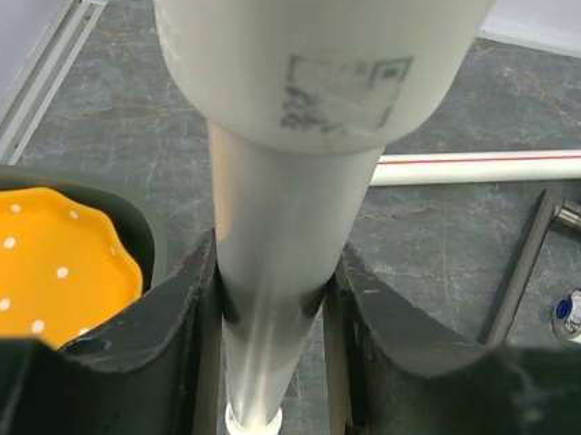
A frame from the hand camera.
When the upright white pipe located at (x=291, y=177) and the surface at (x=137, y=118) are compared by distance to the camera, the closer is the upright white pipe located at (x=291, y=177).
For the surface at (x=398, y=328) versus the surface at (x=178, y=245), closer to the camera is the surface at (x=398, y=328).
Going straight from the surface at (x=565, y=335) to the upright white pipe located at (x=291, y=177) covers 15 in.
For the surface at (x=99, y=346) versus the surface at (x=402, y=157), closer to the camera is the surface at (x=99, y=346).
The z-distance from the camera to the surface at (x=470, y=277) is 17 in.
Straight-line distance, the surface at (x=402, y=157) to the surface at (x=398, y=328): 15 in.
